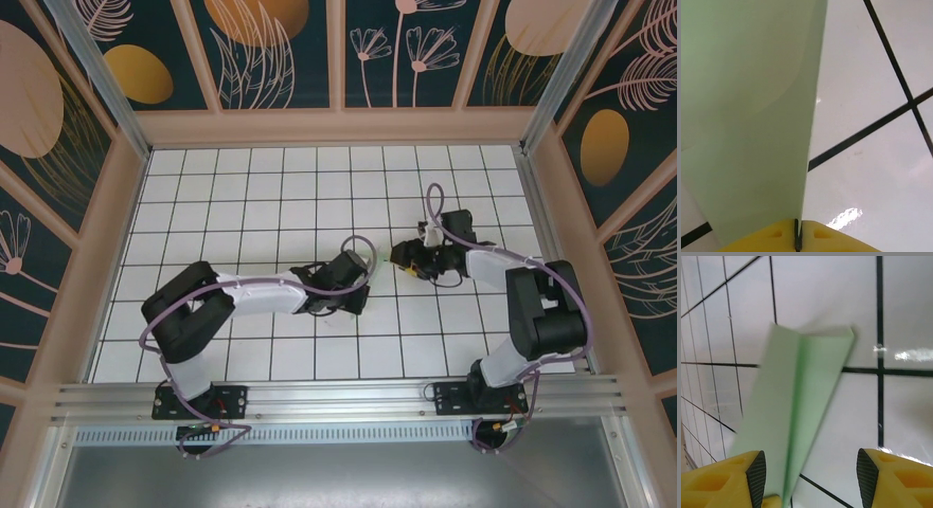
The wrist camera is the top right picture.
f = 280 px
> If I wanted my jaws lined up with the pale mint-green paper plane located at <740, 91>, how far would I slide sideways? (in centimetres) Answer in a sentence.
To line the gripper up with the pale mint-green paper plane located at <740, 91>, it needs to move 2.4 centimetres left.
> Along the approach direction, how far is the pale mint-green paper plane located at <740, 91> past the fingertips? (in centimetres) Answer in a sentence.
The fingertips would draw even with the pale mint-green paper plane located at <740, 91> after a forward move of 3.9 centimetres.
